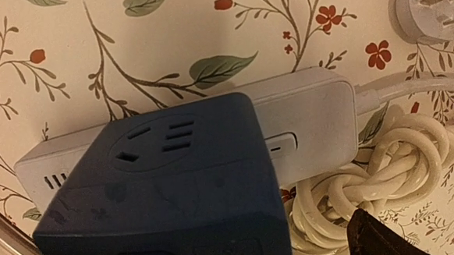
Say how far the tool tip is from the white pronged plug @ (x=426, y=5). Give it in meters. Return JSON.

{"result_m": 0.13}

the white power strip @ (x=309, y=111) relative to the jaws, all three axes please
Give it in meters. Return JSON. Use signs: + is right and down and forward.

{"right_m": 0.03, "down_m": -0.04, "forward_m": 0.03}

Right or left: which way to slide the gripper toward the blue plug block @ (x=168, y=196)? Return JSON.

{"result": "left"}

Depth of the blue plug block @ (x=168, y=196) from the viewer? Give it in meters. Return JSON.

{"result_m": 0.05}

